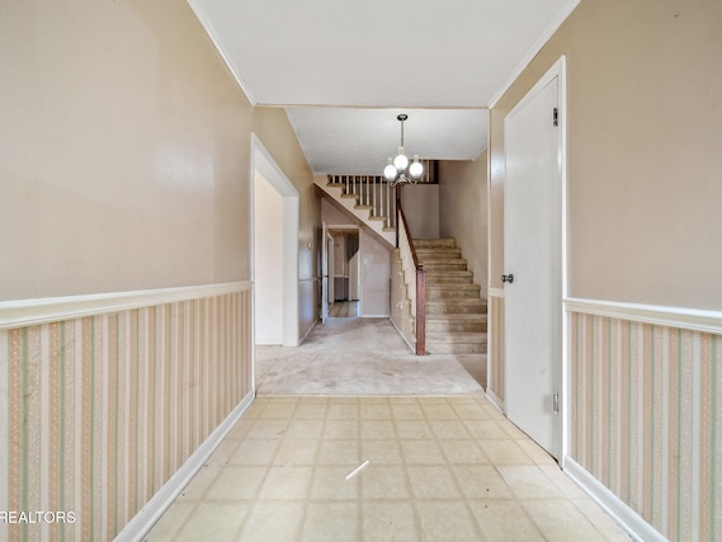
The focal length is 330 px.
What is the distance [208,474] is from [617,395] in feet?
5.90

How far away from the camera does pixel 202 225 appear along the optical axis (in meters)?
1.62

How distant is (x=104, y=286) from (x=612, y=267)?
178 centimetres

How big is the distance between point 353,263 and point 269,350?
7465mm

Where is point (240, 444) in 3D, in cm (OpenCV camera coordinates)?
(-66, 96, 181)

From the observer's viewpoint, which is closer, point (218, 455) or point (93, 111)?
point (93, 111)

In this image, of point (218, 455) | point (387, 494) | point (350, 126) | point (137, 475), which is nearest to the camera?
point (137, 475)

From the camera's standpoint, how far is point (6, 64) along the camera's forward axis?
0.73 metres

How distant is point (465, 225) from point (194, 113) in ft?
14.9

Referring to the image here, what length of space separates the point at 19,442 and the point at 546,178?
2.16 metres

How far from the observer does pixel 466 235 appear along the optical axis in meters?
5.31

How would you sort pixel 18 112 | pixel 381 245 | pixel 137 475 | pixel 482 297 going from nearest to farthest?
pixel 18 112, pixel 137 475, pixel 482 297, pixel 381 245

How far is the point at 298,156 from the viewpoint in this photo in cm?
412

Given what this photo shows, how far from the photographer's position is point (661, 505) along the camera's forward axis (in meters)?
1.06

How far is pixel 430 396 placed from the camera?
2.47 metres

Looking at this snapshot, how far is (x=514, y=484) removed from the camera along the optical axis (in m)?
1.46

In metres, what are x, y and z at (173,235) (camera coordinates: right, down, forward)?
(-0.77, -0.15, 1.36)

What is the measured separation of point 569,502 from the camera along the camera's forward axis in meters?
1.34

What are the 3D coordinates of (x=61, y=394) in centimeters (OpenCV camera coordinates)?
(-80, 33, 88)

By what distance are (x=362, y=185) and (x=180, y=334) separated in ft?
17.0

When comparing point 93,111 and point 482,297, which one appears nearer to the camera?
point 93,111

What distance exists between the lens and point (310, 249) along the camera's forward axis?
525cm

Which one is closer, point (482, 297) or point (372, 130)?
point (372, 130)
